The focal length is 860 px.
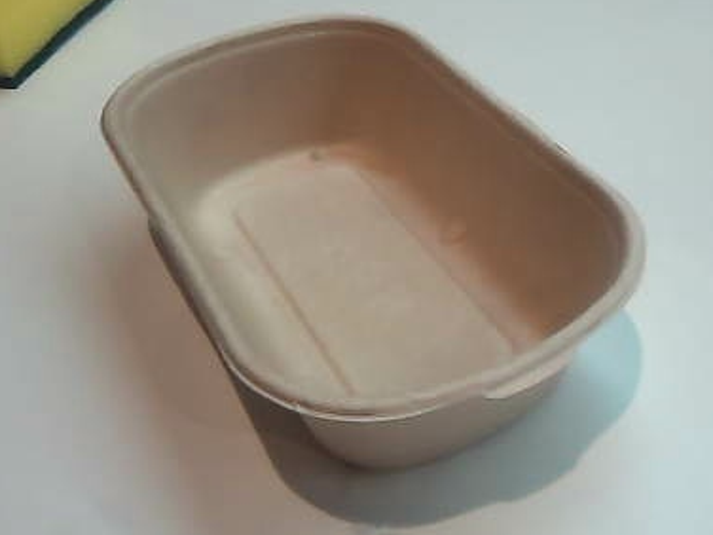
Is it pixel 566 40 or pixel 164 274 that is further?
pixel 566 40

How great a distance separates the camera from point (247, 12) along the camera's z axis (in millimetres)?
446

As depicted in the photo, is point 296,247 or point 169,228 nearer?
point 169,228

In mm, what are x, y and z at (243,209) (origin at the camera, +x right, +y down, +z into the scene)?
(-41, -21, 321)

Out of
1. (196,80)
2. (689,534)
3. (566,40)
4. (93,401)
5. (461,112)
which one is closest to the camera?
(689,534)

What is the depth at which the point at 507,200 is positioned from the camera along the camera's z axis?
10.58 inches

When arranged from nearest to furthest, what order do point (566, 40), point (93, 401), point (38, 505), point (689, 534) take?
point (689, 534) < point (38, 505) < point (93, 401) < point (566, 40)

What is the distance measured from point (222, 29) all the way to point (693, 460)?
1.021 feet

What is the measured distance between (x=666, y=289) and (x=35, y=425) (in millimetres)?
194

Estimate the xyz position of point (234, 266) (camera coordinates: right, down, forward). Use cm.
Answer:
(-4.1, 0.0, 29.8)

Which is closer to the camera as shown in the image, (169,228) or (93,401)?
(169,228)

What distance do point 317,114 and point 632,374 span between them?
16.1cm

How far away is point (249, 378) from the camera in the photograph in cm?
20.0

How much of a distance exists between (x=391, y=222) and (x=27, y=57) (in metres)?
0.21

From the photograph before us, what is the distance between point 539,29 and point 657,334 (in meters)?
0.20

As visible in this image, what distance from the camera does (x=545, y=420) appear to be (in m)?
0.24

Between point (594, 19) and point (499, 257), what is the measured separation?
0.19 metres

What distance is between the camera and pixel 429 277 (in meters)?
0.28

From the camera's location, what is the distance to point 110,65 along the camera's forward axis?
1.370 ft

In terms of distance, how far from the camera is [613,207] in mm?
224

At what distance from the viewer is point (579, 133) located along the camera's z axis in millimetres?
338

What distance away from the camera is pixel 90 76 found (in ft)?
1.34

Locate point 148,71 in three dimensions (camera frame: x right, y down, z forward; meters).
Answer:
(-0.072, -0.069, 0.310)
